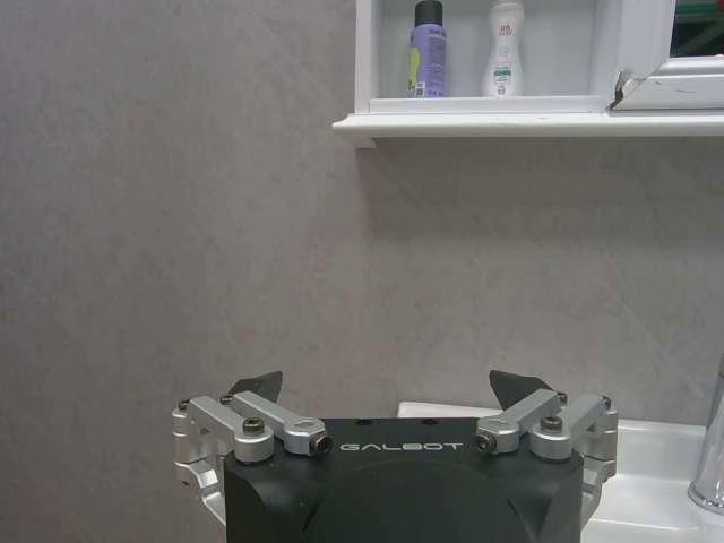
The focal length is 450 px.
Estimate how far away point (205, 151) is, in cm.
66.7
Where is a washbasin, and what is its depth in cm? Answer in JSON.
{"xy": [647, 508], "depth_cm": 54.1}
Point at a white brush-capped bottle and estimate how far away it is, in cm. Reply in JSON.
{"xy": [503, 72], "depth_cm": 53.2}
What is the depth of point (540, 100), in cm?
48.5
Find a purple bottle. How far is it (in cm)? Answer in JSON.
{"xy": [428, 39], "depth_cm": 52.8}
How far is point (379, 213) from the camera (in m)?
0.64
